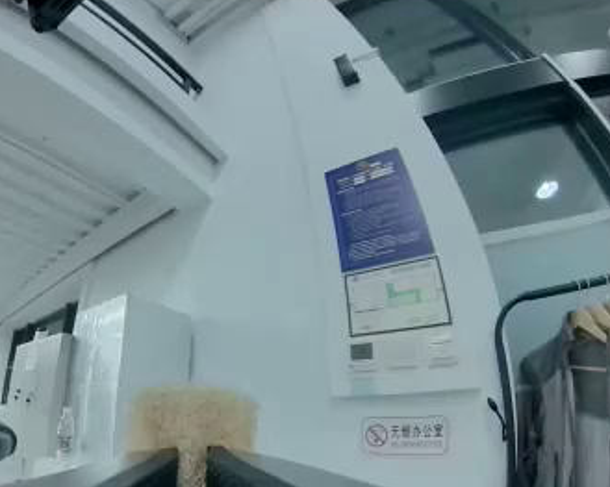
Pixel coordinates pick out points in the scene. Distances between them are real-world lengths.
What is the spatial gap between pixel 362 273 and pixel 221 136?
134.3cm

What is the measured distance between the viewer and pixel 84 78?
911 mm

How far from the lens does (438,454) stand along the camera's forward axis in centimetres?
66.7

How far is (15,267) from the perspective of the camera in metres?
2.020

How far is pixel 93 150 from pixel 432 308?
1.500m

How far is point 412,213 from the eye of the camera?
1.006 meters

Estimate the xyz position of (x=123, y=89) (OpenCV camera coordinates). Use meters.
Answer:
(-0.777, -0.792, 1.118)

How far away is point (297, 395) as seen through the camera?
87.8 centimetres

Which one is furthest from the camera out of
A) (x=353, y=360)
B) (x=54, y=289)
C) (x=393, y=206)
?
(x=54, y=289)

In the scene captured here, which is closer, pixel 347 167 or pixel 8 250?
pixel 347 167

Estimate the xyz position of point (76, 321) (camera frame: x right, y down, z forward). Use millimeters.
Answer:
(-1016, 322, 948)

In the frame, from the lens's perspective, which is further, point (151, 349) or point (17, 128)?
point (17, 128)

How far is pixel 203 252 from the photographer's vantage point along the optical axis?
1373 millimetres

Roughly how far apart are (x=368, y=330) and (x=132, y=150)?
1242 millimetres

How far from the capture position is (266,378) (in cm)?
94.4

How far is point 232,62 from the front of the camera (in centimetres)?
228.2

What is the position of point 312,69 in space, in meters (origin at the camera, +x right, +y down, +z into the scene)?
(0.101, -1.018, 1.661)

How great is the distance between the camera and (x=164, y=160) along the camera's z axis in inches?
49.21

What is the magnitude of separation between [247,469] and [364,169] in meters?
1.184

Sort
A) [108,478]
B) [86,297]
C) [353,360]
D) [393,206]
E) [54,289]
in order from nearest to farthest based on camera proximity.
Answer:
[108,478] < [353,360] < [393,206] < [86,297] < [54,289]

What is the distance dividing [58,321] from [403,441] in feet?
12.554

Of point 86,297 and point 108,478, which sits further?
point 86,297

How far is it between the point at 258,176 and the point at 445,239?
902mm
